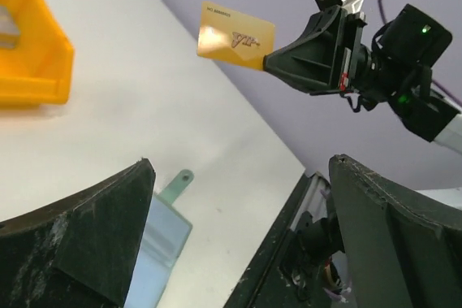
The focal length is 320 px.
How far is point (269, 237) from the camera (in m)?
0.545
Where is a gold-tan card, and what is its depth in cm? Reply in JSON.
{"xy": [235, 38], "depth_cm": 31.5}
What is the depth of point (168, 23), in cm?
82.2
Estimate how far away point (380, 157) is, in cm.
80.3
